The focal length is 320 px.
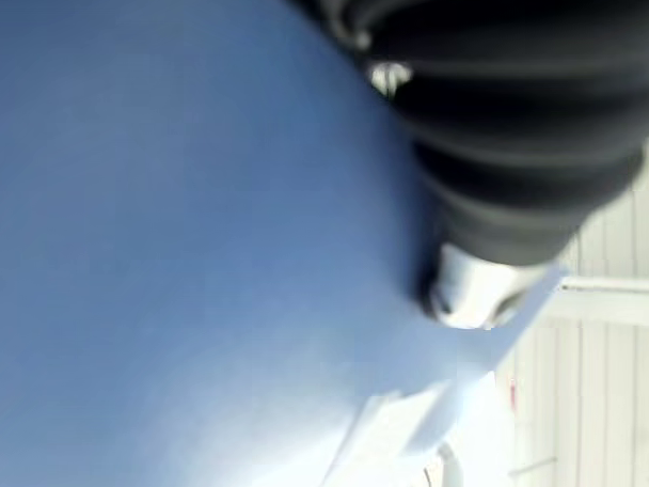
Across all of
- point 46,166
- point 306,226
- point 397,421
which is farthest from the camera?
point 397,421

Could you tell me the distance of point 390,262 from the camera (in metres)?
0.094

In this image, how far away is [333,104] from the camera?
0.069 metres

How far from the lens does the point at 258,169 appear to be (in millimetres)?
67

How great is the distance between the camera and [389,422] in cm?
13.3

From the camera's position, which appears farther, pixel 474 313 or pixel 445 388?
pixel 445 388

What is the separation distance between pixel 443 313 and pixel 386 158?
0.047 metres

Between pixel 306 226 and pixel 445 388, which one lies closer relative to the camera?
pixel 306 226

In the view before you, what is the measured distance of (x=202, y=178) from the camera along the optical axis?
6.3 cm

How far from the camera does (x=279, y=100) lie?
64 millimetres

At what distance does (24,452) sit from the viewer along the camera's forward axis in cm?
6.0

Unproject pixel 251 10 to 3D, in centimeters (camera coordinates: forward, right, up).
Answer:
(5.6, -1.2, 3.9)

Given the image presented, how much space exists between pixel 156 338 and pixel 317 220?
43 mm

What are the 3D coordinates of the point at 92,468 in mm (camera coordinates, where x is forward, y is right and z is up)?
(68, -49, -48)

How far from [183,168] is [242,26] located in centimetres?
2.6

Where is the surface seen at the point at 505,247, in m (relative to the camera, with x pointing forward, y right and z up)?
(0.068, 0.038, -0.001)

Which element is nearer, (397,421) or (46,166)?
(46,166)

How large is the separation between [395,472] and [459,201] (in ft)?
0.512

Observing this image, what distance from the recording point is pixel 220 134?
0.061 metres

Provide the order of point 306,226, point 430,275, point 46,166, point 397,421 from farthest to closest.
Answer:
1. point 397,421
2. point 430,275
3. point 306,226
4. point 46,166

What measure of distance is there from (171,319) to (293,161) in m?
0.042

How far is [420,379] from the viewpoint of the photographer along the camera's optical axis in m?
0.130

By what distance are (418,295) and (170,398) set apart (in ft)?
0.252
